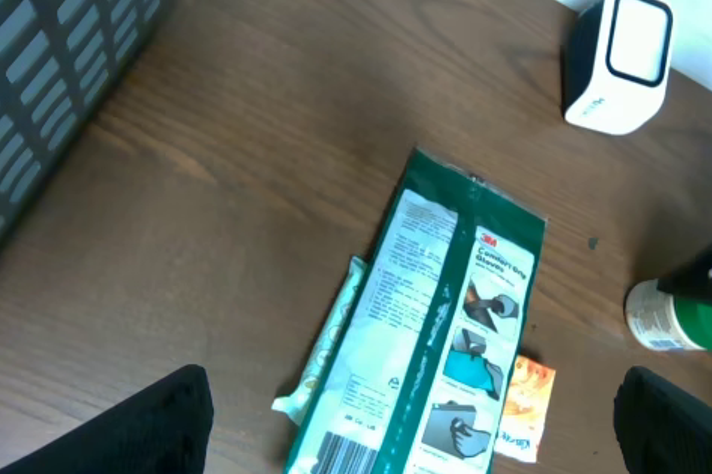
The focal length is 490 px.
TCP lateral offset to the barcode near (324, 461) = 5.3 cm left
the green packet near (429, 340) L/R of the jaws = Right
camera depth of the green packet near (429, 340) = 35.6 cm
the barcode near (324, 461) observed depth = 30.4 cm
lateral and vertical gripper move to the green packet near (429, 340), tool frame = 1.4 cm right, 16.3 cm down
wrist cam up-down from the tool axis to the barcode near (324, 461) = 19.7 cm down
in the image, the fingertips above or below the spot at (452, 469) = Above
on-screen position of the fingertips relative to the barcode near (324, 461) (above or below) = Above
